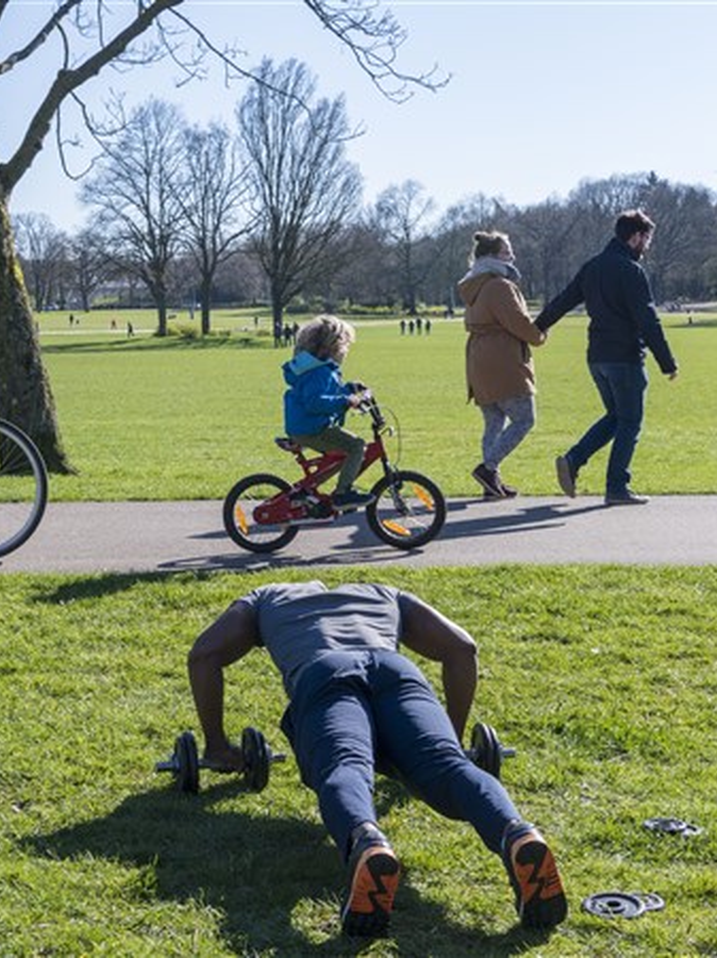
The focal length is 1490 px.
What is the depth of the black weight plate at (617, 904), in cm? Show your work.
Endpoints: (582, 904), (644, 905)
True size ≈ 15.5 cm
Apparent size = √((644 − 582)² + (905 − 904)²) = 62 px
Depth = focal length × true size / apparent size = 1490 × 15.5 / 62 = 372.5 cm
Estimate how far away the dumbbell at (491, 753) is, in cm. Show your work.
Endpoints: (470, 728), (514, 756)
True size ≈ 15.8 cm
Apparent size = √((514 − 470)² + (756 − 728)²) = 52 px
Depth = focal length × true size / apparent size = 1490 × 15.8 / 52 = 452.7 cm
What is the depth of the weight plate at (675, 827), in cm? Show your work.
Endpoints: (641, 823), (702, 830)
True size ≈ 17.7 cm
Apparent size = √((702 − 641)² + (830 − 823)²) = 61 px
Depth = focal length × true size / apparent size = 1490 × 17.7 / 61 = 432.3 cm
